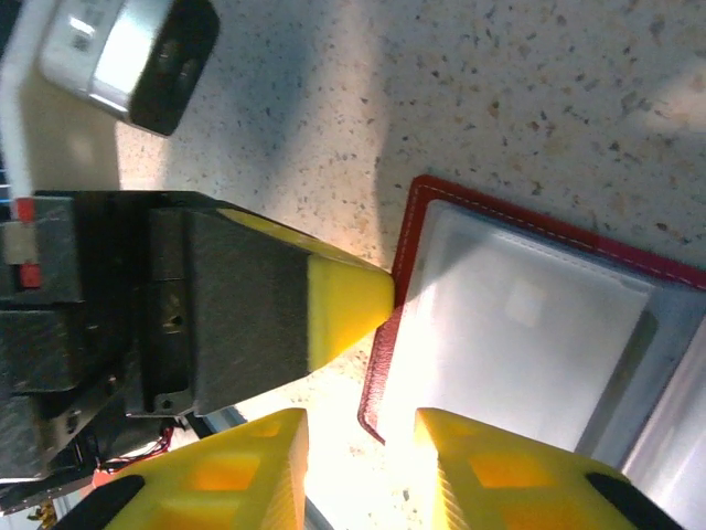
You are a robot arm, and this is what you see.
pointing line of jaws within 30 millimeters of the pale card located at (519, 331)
no
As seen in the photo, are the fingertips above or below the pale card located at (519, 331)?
Below.
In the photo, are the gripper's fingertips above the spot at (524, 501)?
Yes.
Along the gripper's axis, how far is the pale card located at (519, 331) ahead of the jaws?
Roughly 25 millimeters.
